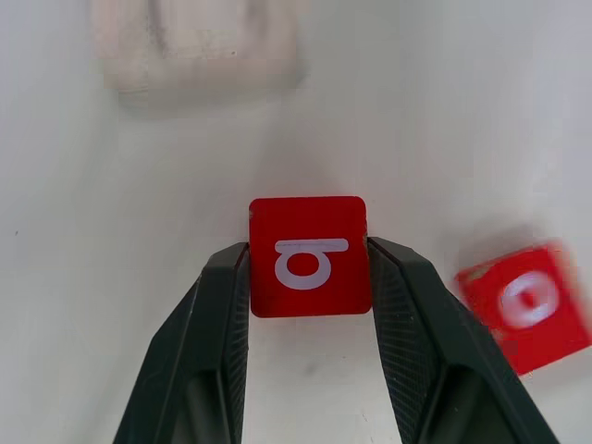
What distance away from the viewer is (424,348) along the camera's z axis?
0.061m

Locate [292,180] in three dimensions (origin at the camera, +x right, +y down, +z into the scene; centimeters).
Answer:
(0.1, -1.3, 11.4)

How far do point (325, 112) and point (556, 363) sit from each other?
0.102 metres

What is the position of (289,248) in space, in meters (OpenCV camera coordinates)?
(0.000, 0.007, 0.095)

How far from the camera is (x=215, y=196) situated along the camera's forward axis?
11.2 cm

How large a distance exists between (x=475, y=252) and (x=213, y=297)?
0.085 metres

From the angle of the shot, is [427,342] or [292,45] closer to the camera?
[427,342]

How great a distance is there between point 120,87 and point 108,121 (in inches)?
0.42

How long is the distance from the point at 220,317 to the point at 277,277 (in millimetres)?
30

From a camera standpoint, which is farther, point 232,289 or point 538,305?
point 538,305

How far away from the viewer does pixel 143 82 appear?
4.15 inches

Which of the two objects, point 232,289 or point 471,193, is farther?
point 471,193

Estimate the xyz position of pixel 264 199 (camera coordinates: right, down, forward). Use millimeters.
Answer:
(-7, -6, 98)

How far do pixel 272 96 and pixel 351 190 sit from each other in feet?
0.124

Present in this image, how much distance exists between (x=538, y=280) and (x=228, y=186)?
0.317ft

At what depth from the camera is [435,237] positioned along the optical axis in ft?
0.376

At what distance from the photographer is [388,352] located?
8.1cm

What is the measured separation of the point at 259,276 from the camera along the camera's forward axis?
3.72 inches

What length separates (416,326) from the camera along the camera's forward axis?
0.210 ft

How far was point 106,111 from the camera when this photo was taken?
10.6 centimetres

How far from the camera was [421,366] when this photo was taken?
0.062 metres
